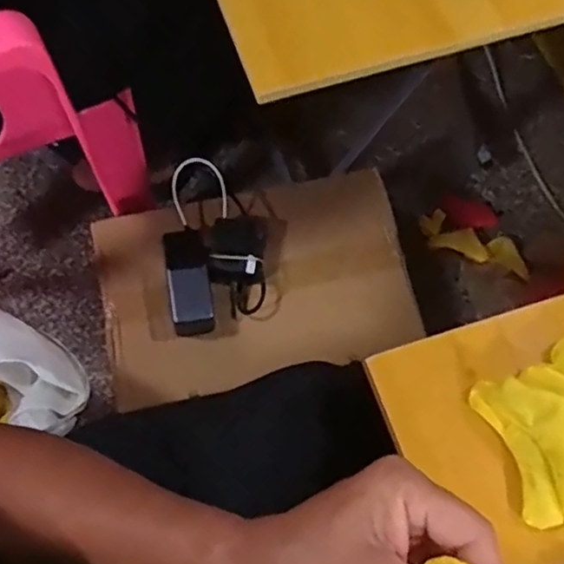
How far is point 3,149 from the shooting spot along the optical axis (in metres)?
0.789

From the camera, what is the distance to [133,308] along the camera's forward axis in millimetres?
829

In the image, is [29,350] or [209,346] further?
[209,346]

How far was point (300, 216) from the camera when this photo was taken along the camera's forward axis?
967mm

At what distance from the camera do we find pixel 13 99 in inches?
27.32

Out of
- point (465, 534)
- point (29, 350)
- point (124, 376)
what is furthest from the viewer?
point (124, 376)

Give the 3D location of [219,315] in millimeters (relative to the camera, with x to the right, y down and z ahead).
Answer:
(-84, 47, 831)

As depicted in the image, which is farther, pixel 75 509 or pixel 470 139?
pixel 470 139

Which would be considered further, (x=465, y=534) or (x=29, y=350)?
(x=29, y=350)

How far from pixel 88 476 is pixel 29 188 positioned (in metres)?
0.879

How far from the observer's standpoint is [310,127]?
3.449ft

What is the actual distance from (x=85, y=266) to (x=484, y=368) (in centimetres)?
76.8

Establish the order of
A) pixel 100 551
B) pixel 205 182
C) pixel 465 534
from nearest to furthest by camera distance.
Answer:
pixel 465 534
pixel 100 551
pixel 205 182

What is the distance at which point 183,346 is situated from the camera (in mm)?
811

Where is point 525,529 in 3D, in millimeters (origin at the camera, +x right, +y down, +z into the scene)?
(172, 177, 440)

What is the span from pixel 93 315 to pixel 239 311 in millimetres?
318

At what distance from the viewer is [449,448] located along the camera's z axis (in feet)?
1.511

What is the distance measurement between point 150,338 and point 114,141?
0.300 metres

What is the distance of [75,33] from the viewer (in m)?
0.732

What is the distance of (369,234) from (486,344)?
1.594 ft

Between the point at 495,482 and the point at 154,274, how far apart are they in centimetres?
53.2

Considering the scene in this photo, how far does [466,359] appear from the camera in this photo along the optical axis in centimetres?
50.2

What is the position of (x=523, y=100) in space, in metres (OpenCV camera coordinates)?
(0.488, -0.362, 1.355)
